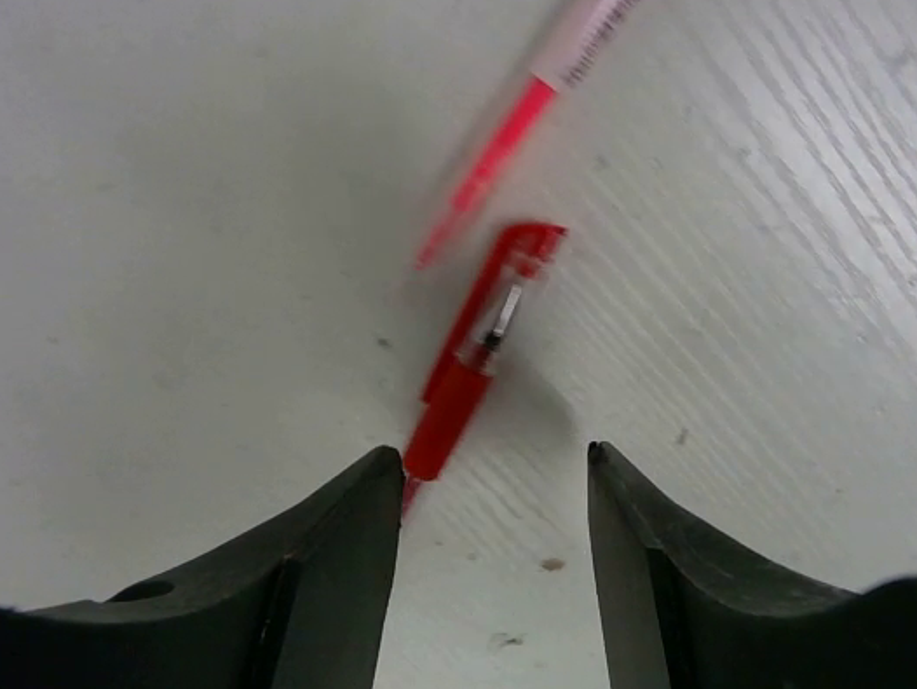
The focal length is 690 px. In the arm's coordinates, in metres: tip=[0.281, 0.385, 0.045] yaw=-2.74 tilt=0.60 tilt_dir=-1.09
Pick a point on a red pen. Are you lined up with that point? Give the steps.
Red pen: pixel (480, 339)
Spot straight below the gripper: (499, 435)
Error right in the image ≈ -0.003 m
Error up in the image ≈ 0.024 m
Image right, in the arm's axes = (cos(yaw), sin(yaw)) = (cos(-2.74), sin(-2.74)) = (-0.920, -0.391)
Image up, in the arm's axes = (-sin(yaw), cos(yaw)) = (0.391, -0.920)
Move = error right · image right + error up · image up = -0.003 · (-0.920, -0.391) + 0.024 · (0.391, -0.920) = (0.012, -0.021) m
Target = tip + move = (0.281, 0.385) + (0.012, -0.021) = (0.293, 0.364) m
Distance to move = √(0.012² + (-0.021)²) = 0.024 m
Lined up (within 0.02 m)? 0.024 ≥ 0.02, so no
